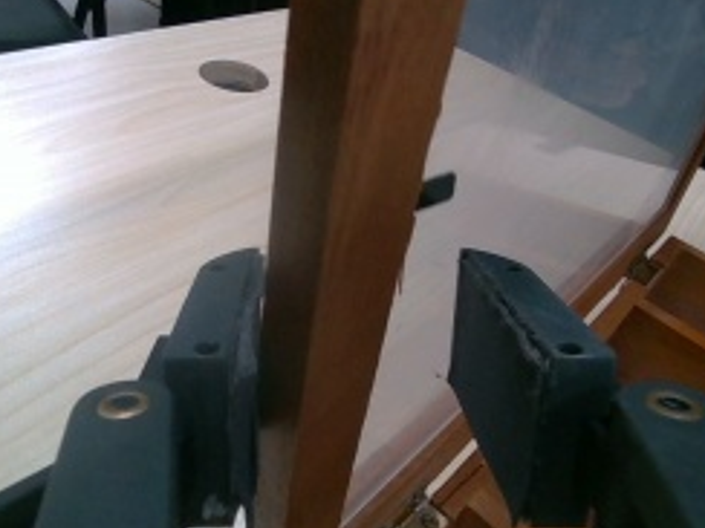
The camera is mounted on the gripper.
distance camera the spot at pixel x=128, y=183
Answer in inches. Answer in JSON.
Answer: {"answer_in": 12.1}
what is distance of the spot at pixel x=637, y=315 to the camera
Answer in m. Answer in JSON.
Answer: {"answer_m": 0.253}
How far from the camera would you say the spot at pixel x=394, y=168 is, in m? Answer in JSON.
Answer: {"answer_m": 0.063}
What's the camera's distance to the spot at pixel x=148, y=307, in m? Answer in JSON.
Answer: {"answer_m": 0.251}
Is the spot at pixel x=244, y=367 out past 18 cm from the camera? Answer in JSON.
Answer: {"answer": false}
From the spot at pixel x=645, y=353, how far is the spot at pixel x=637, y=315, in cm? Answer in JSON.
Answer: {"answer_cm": 1.5}
